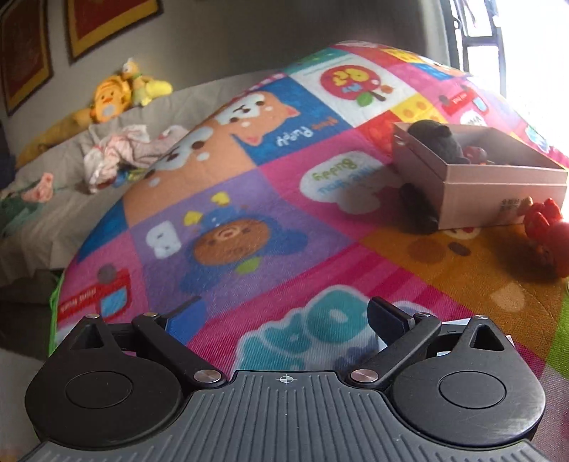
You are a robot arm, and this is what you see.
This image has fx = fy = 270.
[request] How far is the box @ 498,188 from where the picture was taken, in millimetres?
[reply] 198 millimetres
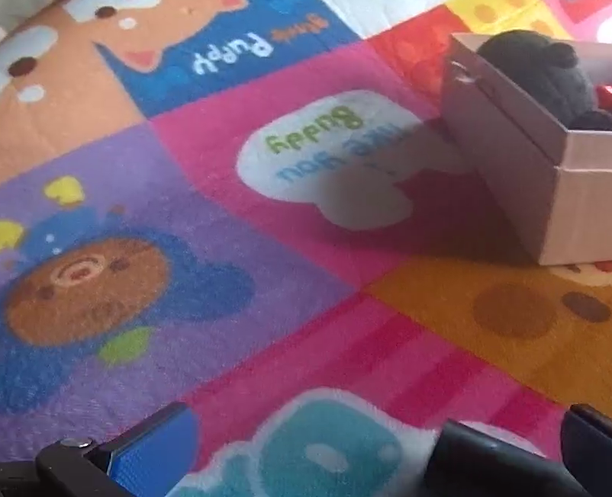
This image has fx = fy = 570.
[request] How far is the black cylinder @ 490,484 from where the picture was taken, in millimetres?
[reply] 145 millimetres
